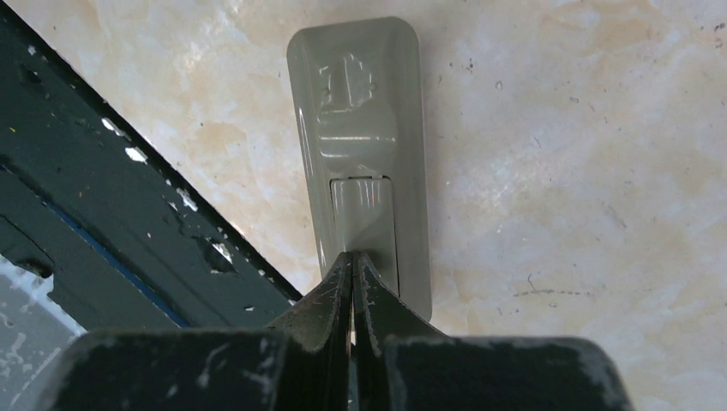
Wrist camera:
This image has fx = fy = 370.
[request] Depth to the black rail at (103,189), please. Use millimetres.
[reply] approximately 187 mm
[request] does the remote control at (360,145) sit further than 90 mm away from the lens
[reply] yes
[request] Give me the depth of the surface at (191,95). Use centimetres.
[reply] approximately 16.5 cm
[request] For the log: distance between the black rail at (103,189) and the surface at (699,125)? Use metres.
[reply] approximately 0.264 m
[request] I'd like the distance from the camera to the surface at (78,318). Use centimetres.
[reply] approximately 21.4 cm
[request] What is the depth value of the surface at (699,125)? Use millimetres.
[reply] approximately 136 mm
